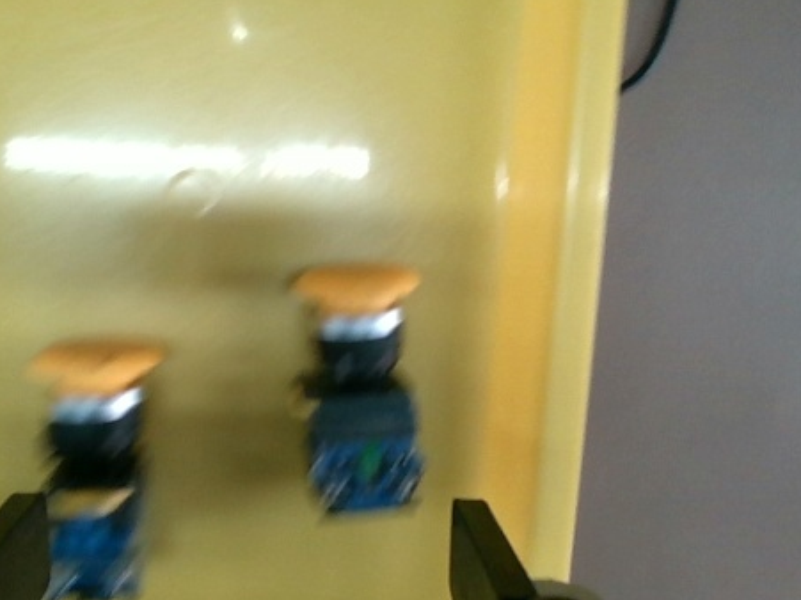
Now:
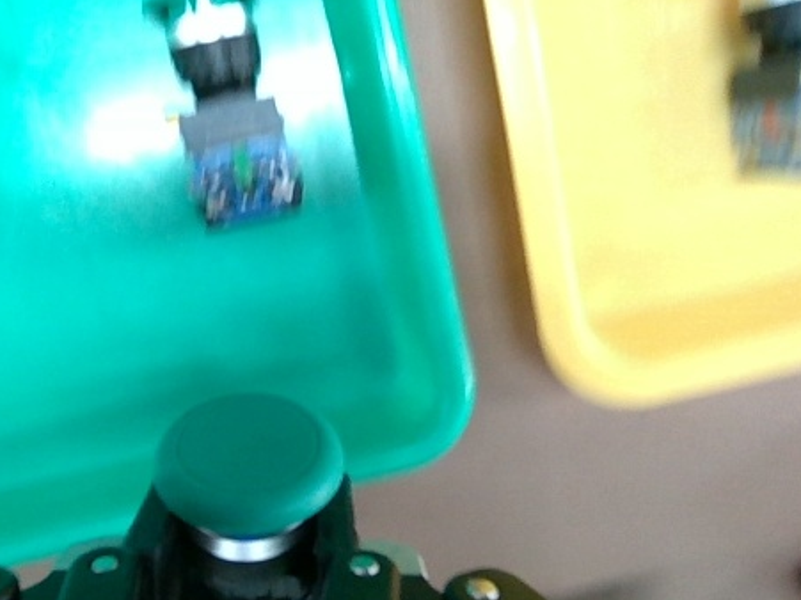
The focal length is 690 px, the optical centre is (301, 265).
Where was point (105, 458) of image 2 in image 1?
out of view
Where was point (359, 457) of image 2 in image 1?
out of view
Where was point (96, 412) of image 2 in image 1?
out of view
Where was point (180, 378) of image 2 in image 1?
out of view
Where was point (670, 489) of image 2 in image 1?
out of view
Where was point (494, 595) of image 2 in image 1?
on the gripper
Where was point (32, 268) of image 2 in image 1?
out of view
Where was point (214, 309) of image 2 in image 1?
out of view
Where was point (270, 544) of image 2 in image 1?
out of view
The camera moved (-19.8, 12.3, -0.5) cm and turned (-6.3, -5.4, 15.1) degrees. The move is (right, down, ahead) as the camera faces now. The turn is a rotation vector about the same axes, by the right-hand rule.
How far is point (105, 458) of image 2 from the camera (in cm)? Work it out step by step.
Match in image 1: out of view, so can't triangulate
Estimated depth ≈ 26.6 cm
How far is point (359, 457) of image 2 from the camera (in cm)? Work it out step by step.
Match in image 1: out of view, so can't triangulate
Estimated depth ≈ 25.1 cm
